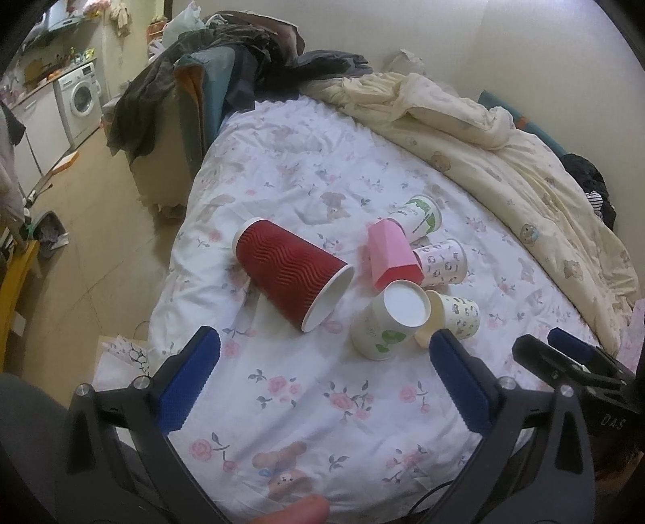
Find the depth of the bed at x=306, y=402. Use cm.
Approximately 21.5cm.
Measure the red cup for me, longest side. Use cm.
Approximately 14.0cm.
20cm of clearance, enough for the red cup?
Yes.
If you measured straight from the bed to the red cup at x=290, y=269 with a ruler, what would you get, in cm?
Approximately 13.4cm.
